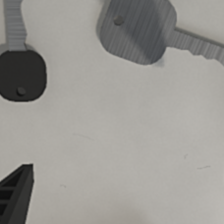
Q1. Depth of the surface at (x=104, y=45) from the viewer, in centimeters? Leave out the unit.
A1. 20.4

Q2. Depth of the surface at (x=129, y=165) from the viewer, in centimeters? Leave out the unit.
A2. 22.3

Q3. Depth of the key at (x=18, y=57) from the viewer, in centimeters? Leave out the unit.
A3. 20.5

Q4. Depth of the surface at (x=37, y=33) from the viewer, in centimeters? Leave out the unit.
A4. 20.6

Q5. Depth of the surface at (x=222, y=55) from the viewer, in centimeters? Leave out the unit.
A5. 20.5

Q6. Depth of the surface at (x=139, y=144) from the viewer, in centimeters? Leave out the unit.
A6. 22.0

